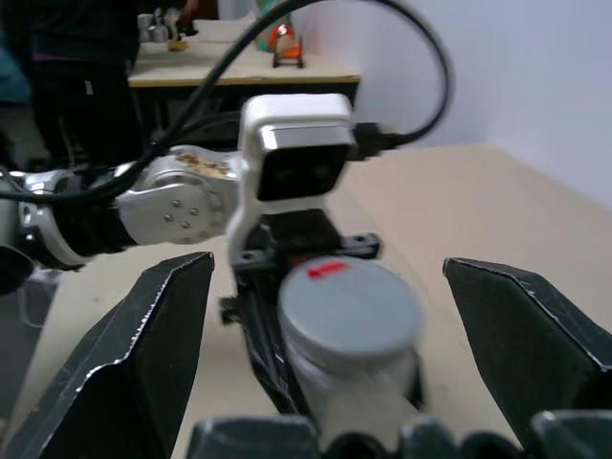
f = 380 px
I'm about to grab the lid at pixel column 349, row 315. How wide is it? A rough figure will do.
=> ~43 mm
what is distance of the lid at pixel column 349, row 315 to the camera
A rough figure will do.
=> ~115 mm
